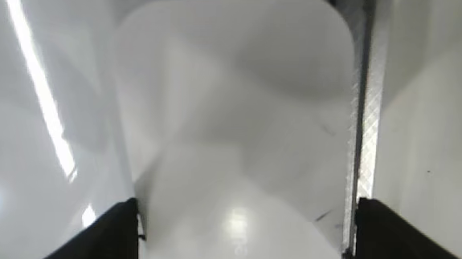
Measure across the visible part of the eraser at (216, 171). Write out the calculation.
True size ≈ 6.1 cm
Opposite edges: (134, 171), (348, 171)
Size in the image = 348 − 134 = 214 px
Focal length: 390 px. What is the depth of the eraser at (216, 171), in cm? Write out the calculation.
Depth = focal length × true size ÷ size in the image = 390 × 6.1 ÷ 214 = 11.1 cm
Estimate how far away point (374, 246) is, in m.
0.104
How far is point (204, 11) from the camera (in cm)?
9.3
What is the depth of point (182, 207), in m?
0.118
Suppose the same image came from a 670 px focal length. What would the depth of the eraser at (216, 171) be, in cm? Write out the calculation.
Depth = focal length × true size ÷ size in the image = 670 × 6.1 ÷ 214 = 19.1 cm
